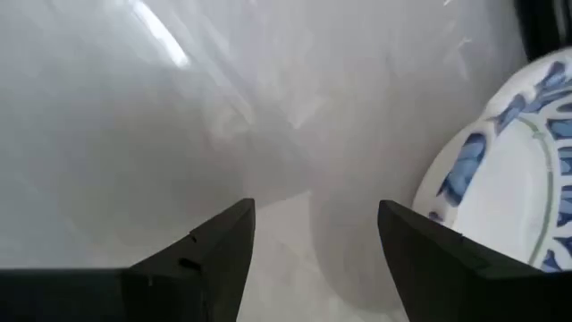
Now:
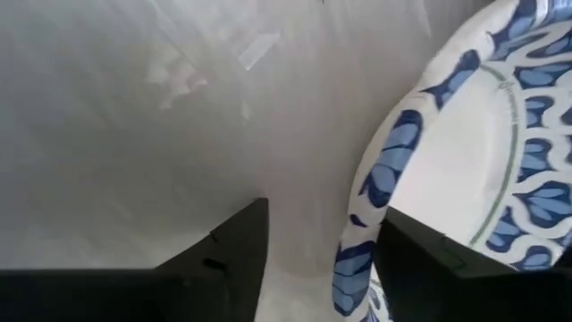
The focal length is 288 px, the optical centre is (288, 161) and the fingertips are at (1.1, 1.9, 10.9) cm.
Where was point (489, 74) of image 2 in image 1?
[524, 124]
